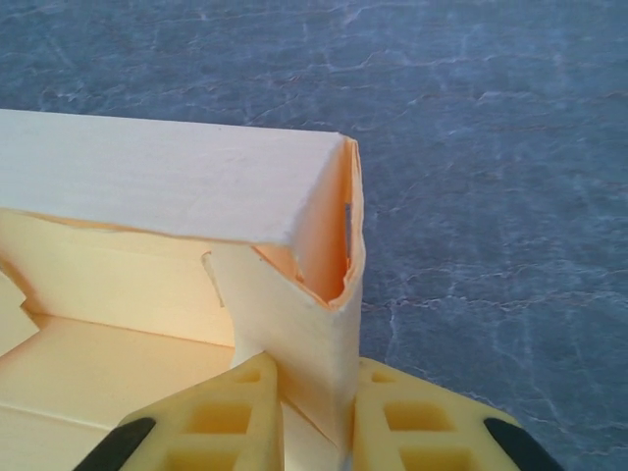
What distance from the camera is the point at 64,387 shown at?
0.143 metres

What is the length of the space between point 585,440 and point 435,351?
76 millimetres

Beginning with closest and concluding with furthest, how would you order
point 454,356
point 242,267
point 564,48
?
point 242,267 < point 454,356 < point 564,48

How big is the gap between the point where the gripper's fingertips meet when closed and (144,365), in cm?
8.7

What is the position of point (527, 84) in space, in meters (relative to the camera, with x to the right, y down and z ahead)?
(0.151, -0.106, 0.274)

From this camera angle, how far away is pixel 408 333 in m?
0.209

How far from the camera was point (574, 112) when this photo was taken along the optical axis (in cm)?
25.9

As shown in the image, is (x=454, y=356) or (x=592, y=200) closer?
(x=454, y=356)

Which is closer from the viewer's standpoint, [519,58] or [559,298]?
[559,298]

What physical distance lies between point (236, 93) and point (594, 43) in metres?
0.273

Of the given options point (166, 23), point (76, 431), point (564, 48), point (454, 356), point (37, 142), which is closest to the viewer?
point (37, 142)

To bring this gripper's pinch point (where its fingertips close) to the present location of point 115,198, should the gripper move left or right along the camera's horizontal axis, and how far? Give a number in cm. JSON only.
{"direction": "left", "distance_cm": 4.7}

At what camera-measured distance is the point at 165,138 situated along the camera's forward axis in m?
0.107

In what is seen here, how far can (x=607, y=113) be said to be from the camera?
25.5 cm

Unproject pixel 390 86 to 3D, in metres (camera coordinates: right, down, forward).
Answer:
(0.054, -0.110, 0.289)

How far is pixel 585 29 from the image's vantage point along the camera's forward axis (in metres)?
0.290

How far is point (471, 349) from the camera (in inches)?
7.94

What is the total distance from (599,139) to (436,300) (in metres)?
0.156

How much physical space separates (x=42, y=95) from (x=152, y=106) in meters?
0.111

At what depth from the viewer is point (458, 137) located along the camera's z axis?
26.1 cm

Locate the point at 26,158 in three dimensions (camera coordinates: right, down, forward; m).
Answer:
(-0.080, -0.020, 0.105)

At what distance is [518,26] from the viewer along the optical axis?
0.301 meters

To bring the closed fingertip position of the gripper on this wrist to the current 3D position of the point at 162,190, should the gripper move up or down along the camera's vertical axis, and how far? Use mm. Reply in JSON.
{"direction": "up", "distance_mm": 45}

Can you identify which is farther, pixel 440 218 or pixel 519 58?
pixel 519 58

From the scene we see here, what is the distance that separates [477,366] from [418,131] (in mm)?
156

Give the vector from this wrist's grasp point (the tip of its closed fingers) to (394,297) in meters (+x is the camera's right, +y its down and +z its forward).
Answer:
(0.044, 0.002, 0.125)

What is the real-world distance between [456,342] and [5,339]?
0.671 ft
